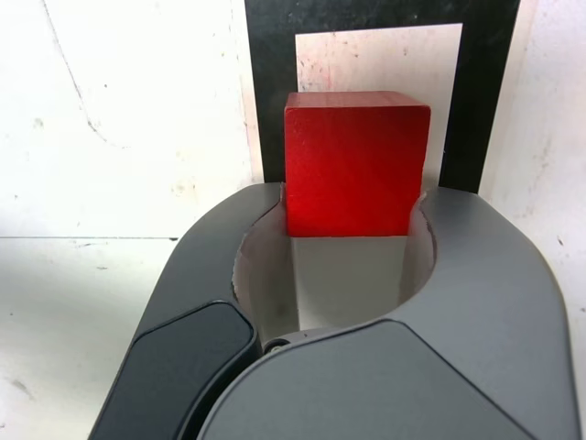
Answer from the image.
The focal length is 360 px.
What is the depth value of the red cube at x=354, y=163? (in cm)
Somewhere near 11.6cm.

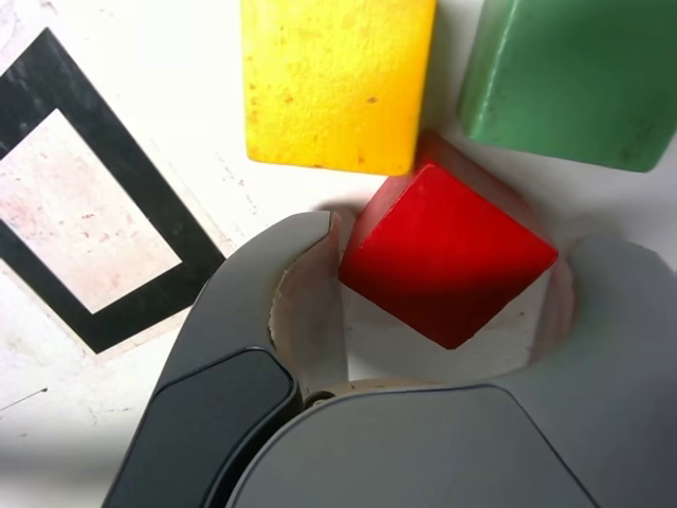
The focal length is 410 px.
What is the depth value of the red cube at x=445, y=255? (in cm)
Somewhere near 10.3cm.

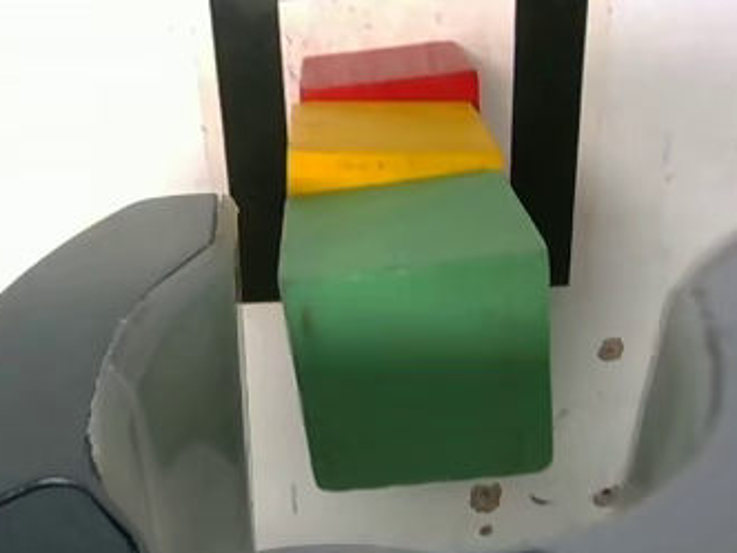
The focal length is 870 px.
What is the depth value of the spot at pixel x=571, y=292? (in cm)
Somewhere near 27.0cm.

